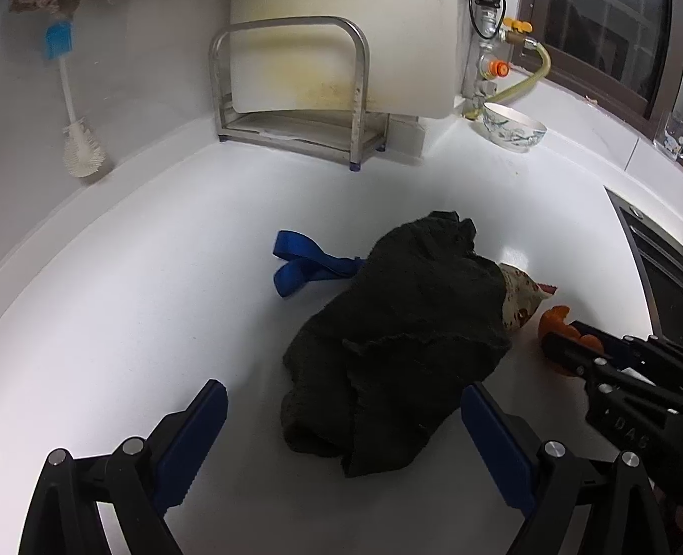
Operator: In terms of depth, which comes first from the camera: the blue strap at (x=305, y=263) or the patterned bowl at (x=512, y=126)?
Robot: the blue strap
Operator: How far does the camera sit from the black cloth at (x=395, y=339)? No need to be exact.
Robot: 15 centimetres
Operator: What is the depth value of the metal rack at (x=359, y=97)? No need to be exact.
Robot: 26 centimetres
